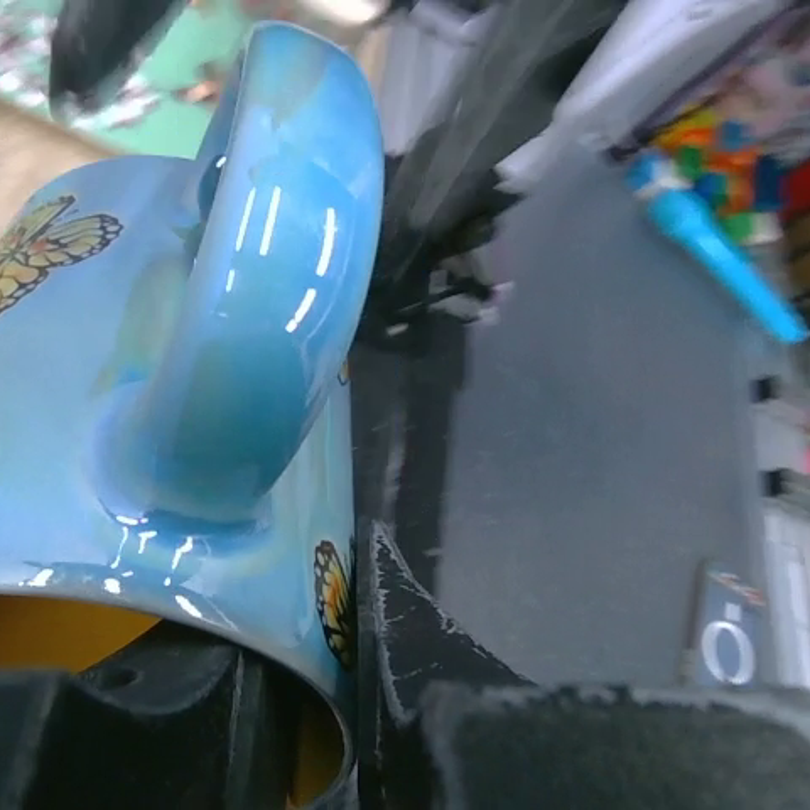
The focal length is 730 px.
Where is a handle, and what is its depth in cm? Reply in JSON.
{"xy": [287, 169], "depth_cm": 6.8}
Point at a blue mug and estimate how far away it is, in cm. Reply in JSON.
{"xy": [88, 490], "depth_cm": 7.8}
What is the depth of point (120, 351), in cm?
9.1
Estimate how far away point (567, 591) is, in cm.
60.5
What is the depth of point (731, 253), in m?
0.809
